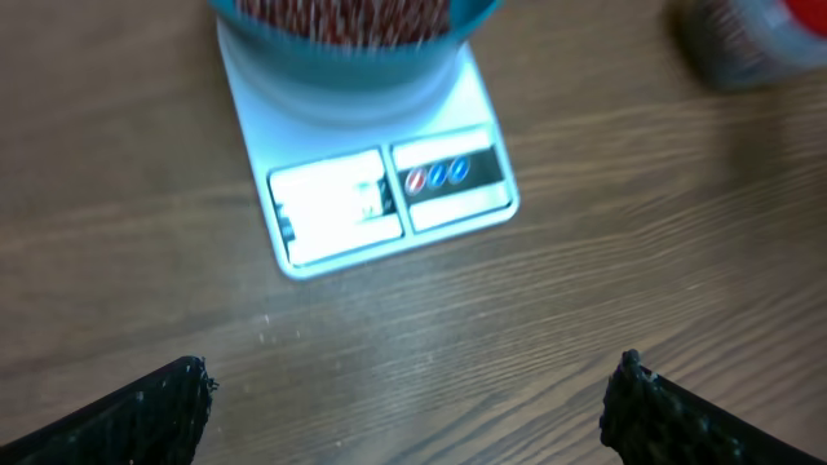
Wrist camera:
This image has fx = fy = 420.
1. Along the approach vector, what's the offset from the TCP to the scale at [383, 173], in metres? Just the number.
0.171
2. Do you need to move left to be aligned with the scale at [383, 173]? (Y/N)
Y.
